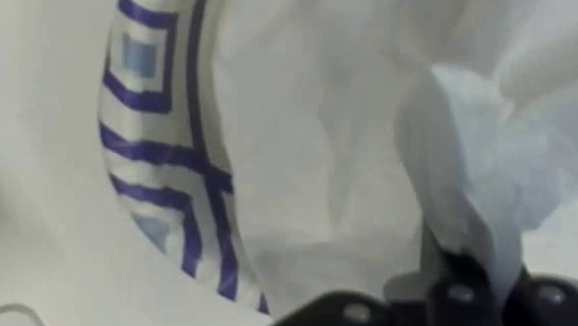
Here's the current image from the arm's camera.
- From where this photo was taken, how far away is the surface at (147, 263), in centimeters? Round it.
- The camera is 24 cm from the surface at (147, 263).
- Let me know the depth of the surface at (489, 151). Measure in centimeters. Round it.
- That's 15 cm.
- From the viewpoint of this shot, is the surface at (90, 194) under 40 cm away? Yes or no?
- Yes
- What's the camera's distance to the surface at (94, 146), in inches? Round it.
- 8 in, roughly.
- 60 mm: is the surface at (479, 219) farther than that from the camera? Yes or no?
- Yes
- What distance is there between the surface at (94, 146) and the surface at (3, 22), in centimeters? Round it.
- Just about 4 cm.
